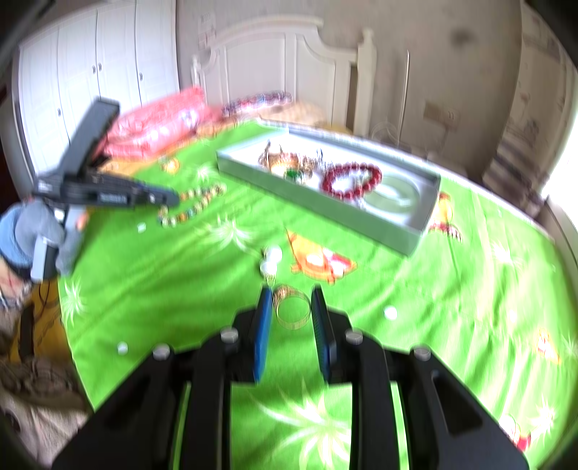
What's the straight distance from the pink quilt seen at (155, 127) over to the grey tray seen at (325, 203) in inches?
42.6 in
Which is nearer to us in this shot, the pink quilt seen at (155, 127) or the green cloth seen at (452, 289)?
The green cloth
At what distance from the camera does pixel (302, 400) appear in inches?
4.2 in
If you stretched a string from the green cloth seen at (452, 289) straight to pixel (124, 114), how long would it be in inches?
64.2 in
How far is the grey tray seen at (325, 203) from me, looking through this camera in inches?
8.6 in
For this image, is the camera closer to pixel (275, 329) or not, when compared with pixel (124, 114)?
Yes
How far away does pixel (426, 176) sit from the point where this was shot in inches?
10.9 in
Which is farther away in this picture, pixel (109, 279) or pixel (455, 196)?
Pixel (455, 196)
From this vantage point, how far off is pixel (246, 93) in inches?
50.0 in
